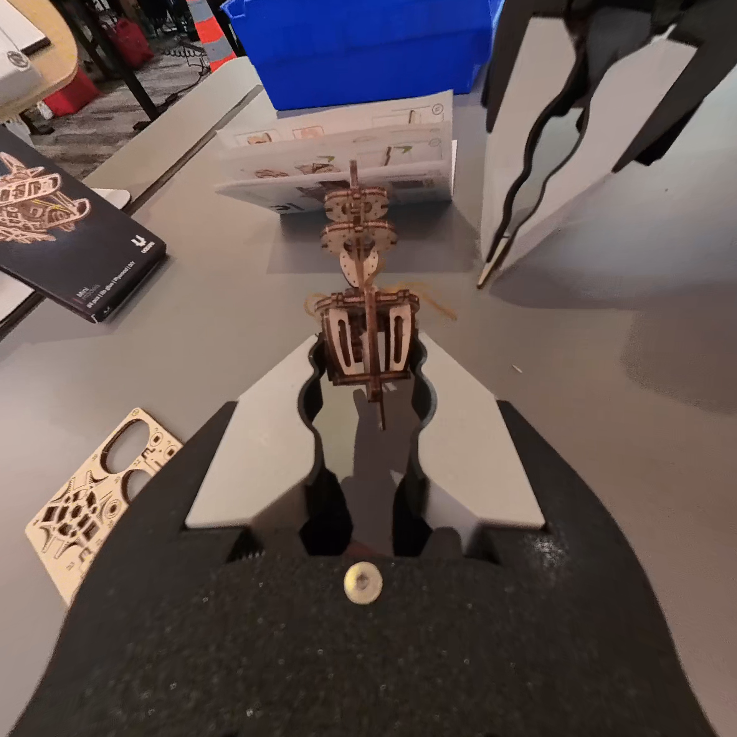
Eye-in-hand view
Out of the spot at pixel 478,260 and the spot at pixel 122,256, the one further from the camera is the spot at pixel 122,256.
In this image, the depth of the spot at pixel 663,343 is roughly 16.6cm.
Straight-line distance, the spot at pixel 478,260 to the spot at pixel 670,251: 11.3cm.
